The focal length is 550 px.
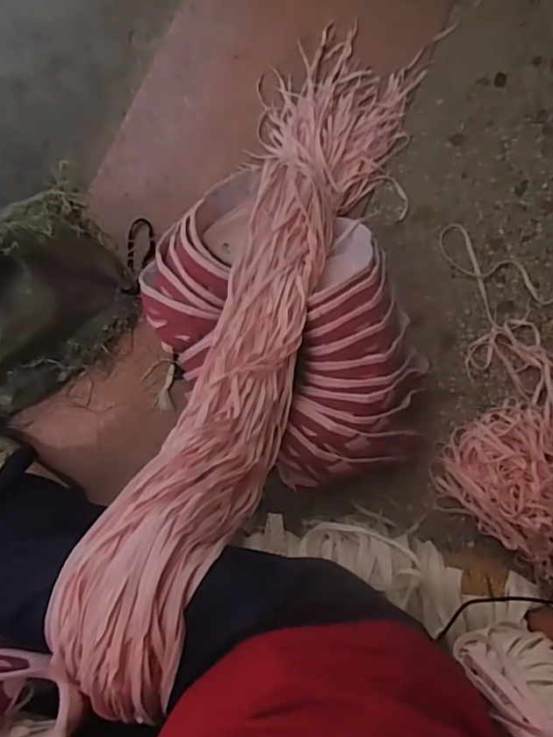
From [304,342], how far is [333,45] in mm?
721

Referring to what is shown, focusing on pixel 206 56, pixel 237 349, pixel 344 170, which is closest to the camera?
pixel 237 349

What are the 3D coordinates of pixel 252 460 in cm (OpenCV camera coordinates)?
(-3.0, 11.4, 66.4)

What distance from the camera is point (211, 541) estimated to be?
0.514m

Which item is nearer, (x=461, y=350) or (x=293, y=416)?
(x=293, y=416)

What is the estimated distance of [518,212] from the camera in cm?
104.8

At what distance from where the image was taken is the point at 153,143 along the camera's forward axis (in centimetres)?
115.3

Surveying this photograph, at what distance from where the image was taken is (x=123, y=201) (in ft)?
3.599

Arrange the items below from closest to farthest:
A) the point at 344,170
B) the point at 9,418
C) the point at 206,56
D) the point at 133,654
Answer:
the point at 133,654 < the point at 9,418 < the point at 344,170 < the point at 206,56

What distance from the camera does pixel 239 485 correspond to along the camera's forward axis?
61.7 centimetres

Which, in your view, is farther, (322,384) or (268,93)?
(268,93)

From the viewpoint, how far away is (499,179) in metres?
1.075

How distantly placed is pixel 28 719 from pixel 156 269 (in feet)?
2.126

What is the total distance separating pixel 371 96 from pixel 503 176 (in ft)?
1.003

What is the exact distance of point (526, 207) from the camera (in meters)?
1.052

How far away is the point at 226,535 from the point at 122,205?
2.534 ft

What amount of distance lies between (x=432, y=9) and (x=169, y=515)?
118.8 centimetres

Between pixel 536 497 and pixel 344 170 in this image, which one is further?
pixel 344 170

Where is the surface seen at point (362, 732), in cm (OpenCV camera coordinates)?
(4.8, 20.4, 28.7)

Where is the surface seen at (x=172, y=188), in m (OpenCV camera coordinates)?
(-0.203, -0.348, 1.113)

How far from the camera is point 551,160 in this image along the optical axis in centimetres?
108.4

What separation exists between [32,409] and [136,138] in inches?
22.99

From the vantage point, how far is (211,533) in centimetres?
52.2
